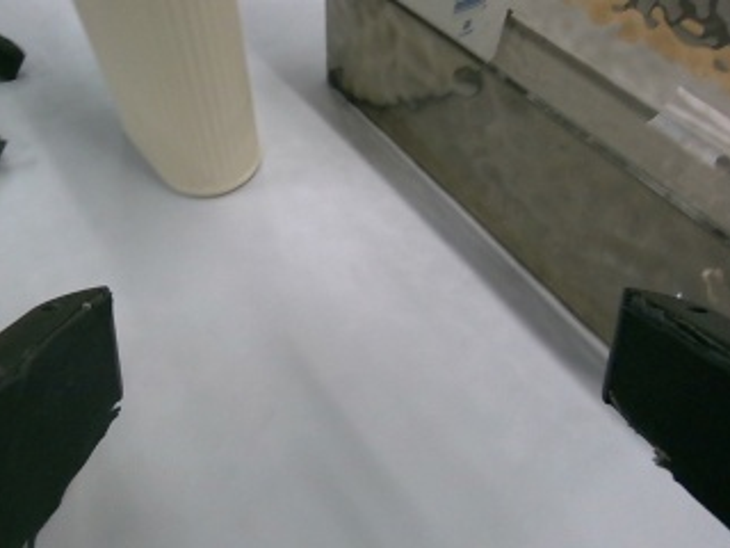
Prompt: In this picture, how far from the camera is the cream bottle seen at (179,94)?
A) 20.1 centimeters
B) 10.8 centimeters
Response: A)

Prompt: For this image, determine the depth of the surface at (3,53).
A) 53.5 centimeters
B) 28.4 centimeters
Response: B)

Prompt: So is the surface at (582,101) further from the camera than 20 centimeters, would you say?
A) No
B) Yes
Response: B)

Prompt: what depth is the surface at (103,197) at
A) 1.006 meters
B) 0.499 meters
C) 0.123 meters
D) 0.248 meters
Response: D)

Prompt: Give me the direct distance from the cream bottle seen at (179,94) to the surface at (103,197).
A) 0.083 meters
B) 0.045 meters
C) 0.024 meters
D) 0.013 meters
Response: A)

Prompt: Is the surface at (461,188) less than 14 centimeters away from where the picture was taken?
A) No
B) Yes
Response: A)

